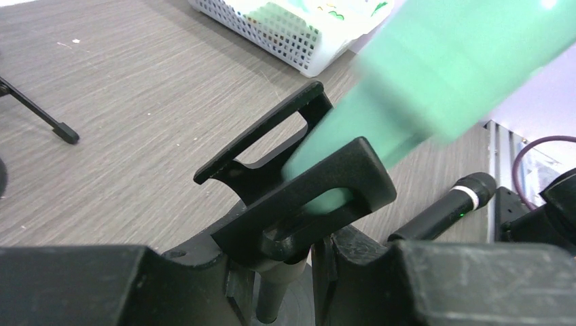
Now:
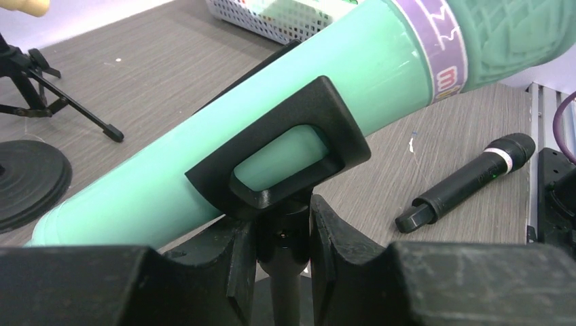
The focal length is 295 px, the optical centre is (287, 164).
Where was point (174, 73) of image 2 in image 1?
[143, 66]
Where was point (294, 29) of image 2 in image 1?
[280, 37]
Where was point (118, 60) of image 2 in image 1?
[76, 41]
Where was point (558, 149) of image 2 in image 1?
[513, 190]
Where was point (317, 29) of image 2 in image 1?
[304, 42]
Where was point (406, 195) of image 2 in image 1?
[381, 228]
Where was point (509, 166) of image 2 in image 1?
[475, 205]
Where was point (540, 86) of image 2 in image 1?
[496, 124]
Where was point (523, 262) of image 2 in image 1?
on the gripper
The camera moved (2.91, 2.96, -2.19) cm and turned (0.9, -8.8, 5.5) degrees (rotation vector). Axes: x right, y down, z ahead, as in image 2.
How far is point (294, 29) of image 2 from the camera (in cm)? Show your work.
In image 1: (280, 37)
Lens distortion: small
Without the rotation = (280, 37) rotated by (-0.9, 8.8, -5.5) degrees = (313, 41)
Parallax in x = 313 - 294 = 19 px
Pixels from centre = 313 - 287 = 26 px
Depth = (focal length × move right - pixels from centre × move ahead) / parallax = (295 × 2.91 - 26 × (-2.19)) / 19 = (858.45 - (-56.94)) / 19 = 915.39 / 19 = 48.2 cm
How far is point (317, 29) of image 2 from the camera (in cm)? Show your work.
In image 1: (304, 42)
Lens distortion: small
Without the rotation = (304, 42) rotated by (-0.9, 8.8, -5.5) degrees = (338, 42)
Parallax in x = 338 - 317 = 21 px
Pixels from centre = 338 - 287 = 51 px
Depth = (focal length × move right - pixels from centre × move ahead) / parallax = (295 × 2.91 - 51 × (-2.19)) / 21 = (858.45 - (-111.69)) / 21 = 970.14 / 21 = 46.2 cm
